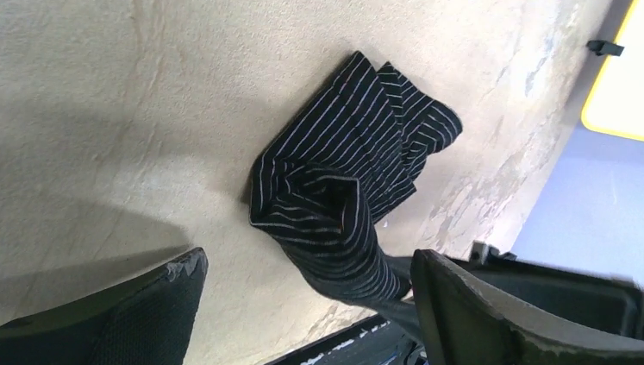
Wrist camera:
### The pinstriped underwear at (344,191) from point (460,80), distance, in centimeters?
14.8 centimeters

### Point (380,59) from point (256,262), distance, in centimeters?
12.1 centimeters

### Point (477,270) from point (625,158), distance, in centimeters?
59.0 centimeters

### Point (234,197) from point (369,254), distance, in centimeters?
6.5 centimeters

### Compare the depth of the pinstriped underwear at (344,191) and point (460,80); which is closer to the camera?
The pinstriped underwear at (344,191)

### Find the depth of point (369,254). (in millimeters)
165 millimeters

